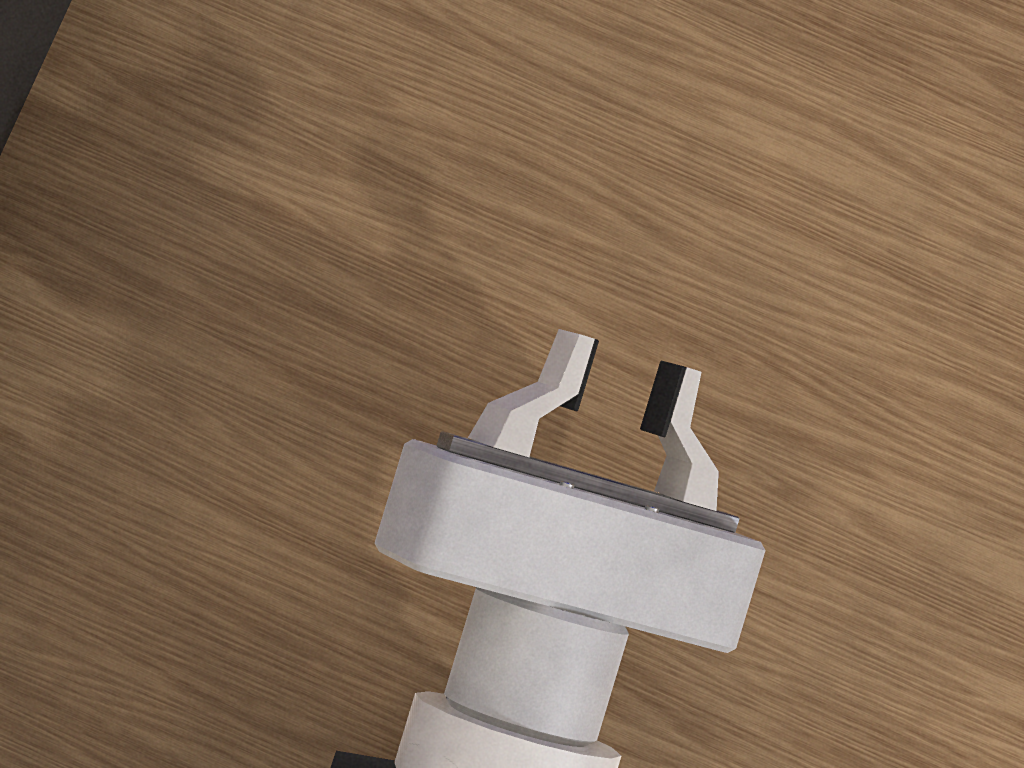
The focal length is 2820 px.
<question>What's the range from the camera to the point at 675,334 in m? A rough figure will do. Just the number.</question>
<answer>1.09</answer>
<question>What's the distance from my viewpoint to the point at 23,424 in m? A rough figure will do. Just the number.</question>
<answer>1.09</answer>
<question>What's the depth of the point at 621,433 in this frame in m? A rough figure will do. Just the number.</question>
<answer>1.09</answer>
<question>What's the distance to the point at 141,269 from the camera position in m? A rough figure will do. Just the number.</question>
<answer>1.09</answer>
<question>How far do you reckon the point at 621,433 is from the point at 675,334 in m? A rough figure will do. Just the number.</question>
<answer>0.04</answer>
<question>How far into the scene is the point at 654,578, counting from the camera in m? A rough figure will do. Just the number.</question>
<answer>0.98</answer>
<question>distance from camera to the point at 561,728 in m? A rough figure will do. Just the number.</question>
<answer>0.97</answer>
